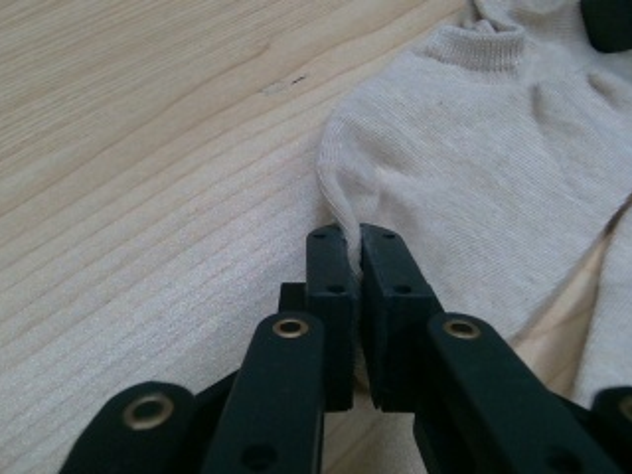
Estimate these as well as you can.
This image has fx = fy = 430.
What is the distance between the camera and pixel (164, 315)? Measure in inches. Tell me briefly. The depth is 4in.
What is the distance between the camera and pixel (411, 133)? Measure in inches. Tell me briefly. The depth is 5in.
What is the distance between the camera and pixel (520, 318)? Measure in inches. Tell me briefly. The depth is 4in.
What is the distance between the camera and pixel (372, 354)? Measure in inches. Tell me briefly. The depth is 3in.
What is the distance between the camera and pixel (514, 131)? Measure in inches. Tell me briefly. The depth is 5in.
